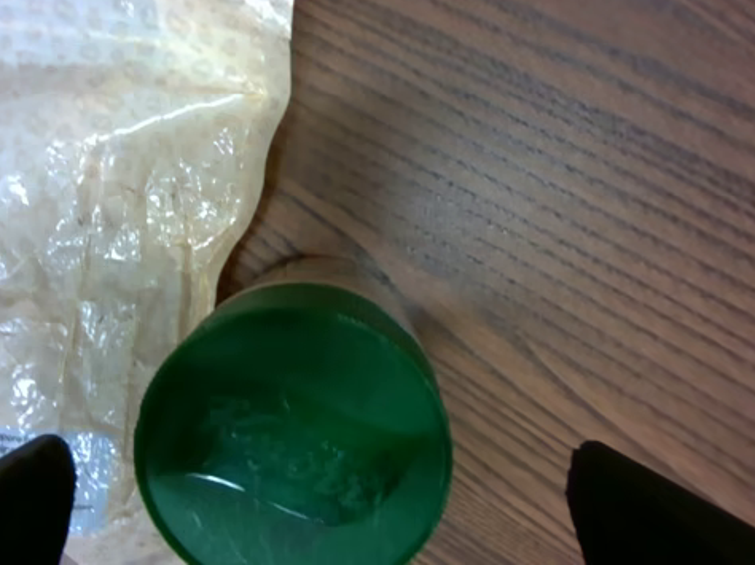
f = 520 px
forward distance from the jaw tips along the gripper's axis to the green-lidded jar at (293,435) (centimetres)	0.8
